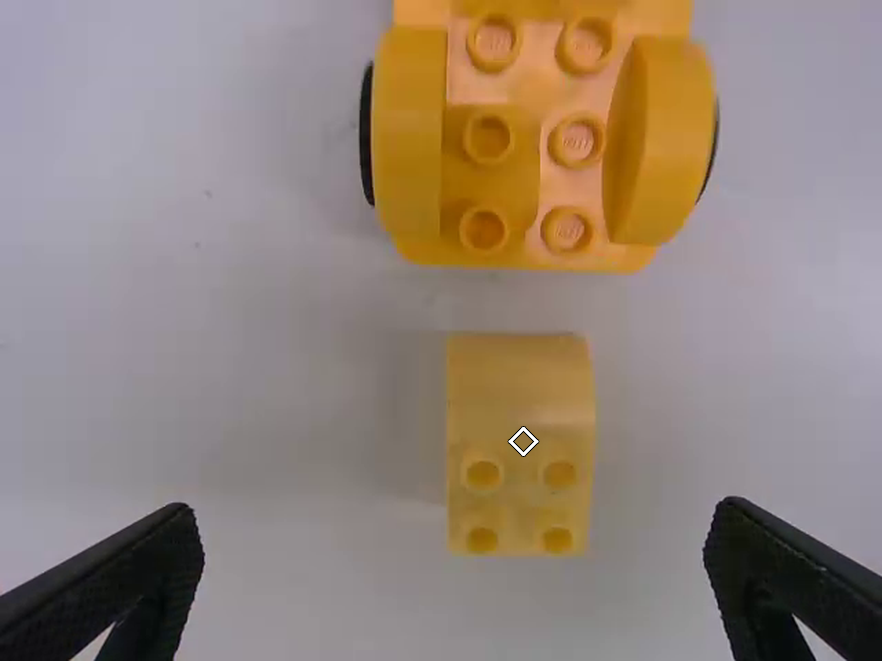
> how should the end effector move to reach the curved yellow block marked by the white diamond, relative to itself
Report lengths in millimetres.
Right 14 mm, then up 4 mm, then forward 21 mm.
